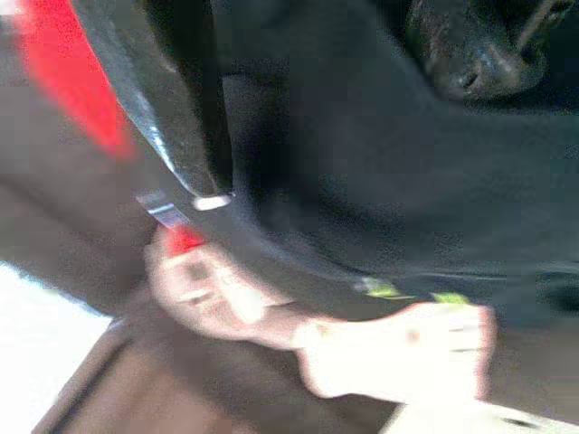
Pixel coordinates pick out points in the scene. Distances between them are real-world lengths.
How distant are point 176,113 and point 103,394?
3.406 feet

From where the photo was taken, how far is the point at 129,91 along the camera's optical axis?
6.2cm

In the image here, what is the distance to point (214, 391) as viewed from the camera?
866 millimetres

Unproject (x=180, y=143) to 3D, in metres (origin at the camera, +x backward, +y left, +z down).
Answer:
(-0.068, 0.021, -0.015)

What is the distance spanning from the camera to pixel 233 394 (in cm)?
86.8

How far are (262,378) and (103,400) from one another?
0.41m

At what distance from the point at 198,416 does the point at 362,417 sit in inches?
16.39

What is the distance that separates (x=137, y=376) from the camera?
0.90 meters

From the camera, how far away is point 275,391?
0.86 metres

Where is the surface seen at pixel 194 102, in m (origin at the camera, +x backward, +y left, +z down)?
(-0.061, 0.016, -0.020)

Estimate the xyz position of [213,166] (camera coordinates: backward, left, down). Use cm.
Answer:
(-7.6, 1.6, -1.1)

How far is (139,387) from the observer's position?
0.89 m

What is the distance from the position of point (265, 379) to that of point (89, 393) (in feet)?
1.46

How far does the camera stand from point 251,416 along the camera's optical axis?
2.913 ft

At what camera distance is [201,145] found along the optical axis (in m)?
0.07

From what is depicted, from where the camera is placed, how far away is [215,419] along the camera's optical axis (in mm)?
912
